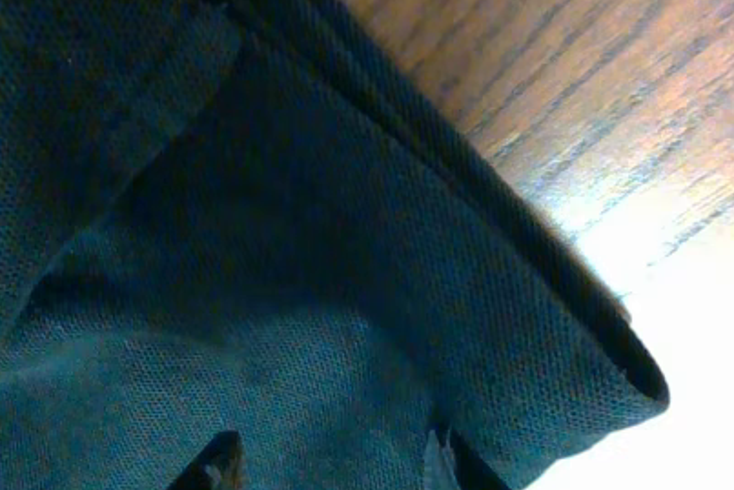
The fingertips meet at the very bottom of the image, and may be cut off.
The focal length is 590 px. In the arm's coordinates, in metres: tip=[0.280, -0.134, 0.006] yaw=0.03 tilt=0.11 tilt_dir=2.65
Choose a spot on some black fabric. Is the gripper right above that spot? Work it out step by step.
Black fabric: at (137, 232)
Going straight down, the gripper lands at: (341, 404)
Error right in the image ≈ -0.036 m
Error up in the image ≈ 0.033 m
Image right, in the arm's axes = (cos(yaw), sin(yaw)) = (cos(0.03), sin(0.03)) = (1.000, 0.030)
Image up, in the arm's axes = (-sin(yaw), cos(yaw)) = (-0.030, 1.000)
Move = error right × image right + error up × image up = -0.036 × (1.000, 0.030) + 0.033 × (-0.030, 1.000) = (-0.037, 0.032) m
Goal = tip + move = (0.280, -0.134) + (-0.037, 0.032) = (0.243, -0.102) m
Length of the move = √((-0.037)² + 0.032²) = 0.049 m
Lined up (within 0.02 m)? 0.049 ≥ 0.02, so no
